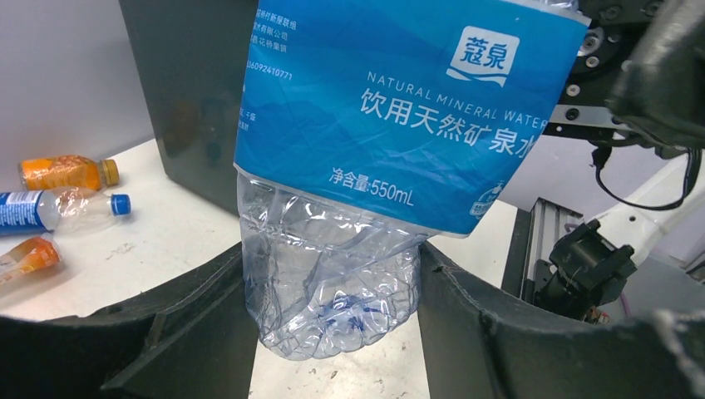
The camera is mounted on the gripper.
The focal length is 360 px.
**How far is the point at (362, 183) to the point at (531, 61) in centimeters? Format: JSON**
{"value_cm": 5.1}

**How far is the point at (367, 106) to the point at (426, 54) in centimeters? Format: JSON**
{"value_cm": 1.9}

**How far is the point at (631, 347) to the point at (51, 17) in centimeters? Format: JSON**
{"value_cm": 68.1}

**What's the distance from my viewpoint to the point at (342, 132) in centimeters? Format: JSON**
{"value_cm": 9.6}

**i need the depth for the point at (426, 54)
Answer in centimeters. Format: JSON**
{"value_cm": 8.6}

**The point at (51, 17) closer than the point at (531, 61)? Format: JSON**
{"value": false}

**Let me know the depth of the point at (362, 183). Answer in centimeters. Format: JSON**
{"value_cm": 10.0}

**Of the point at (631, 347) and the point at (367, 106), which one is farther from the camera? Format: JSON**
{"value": "point at (367, 106)"}

